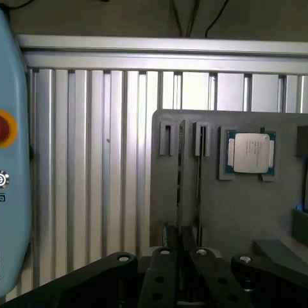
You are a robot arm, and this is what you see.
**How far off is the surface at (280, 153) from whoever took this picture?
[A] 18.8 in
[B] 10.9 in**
[B] 10.9 in

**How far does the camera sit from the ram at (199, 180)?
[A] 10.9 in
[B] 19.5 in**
[A] 10.9 in

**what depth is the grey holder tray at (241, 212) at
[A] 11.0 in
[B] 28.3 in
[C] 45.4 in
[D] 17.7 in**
[A] 11.0 in

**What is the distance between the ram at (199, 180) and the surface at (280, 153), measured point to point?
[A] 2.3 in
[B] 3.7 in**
[B] 3.7 in

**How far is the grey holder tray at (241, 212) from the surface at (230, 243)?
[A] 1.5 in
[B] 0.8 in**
[A] 1.5 in

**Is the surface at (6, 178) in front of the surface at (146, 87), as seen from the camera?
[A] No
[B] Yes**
[B] Yes

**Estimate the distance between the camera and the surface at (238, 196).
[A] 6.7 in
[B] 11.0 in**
[B] 11.0 in

